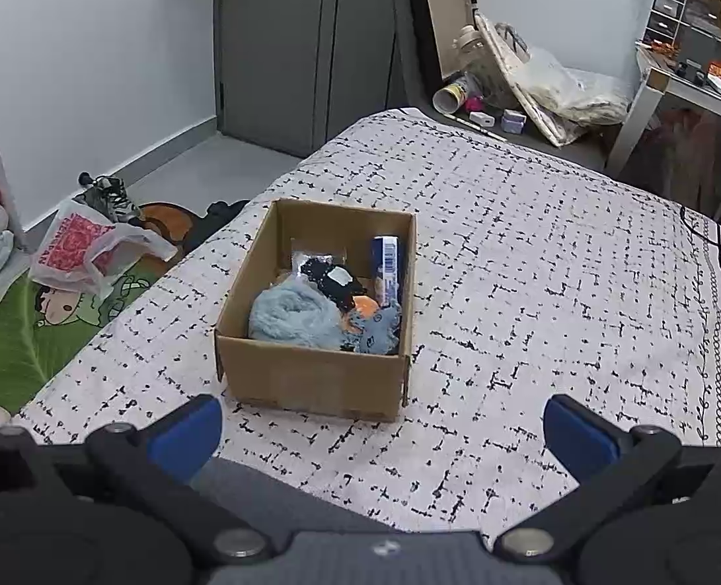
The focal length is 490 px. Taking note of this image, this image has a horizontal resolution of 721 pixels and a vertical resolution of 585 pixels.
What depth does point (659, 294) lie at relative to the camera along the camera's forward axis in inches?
22.16

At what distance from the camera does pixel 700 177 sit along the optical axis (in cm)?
96.7

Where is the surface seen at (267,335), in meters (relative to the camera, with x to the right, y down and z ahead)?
(-0.080, 0.037, 0.417)

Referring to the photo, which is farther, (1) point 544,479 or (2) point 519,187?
(2) point 519,187

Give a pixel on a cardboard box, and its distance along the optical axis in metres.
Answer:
(318, 383), 0.393 metres

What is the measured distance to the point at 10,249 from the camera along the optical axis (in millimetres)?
1156

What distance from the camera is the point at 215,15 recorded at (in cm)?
153.5

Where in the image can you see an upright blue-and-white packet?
(387,264)

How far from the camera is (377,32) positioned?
1338 millimetres

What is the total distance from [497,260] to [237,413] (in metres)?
0.37

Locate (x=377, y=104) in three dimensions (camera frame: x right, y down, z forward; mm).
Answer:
(51, -597, 1485)

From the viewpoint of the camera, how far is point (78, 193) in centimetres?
133.1

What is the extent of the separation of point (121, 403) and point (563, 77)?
1057 millimetres

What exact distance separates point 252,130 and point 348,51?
538 millimetres

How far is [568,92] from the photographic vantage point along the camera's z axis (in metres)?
0.96

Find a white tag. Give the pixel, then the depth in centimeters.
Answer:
(335,275), 48.5 centimeters

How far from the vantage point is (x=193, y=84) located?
1.61 metres

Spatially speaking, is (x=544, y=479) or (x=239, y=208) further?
(x=239, y=208)

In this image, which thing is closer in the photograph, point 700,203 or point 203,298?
point 203,298

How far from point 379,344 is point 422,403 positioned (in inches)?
2.82
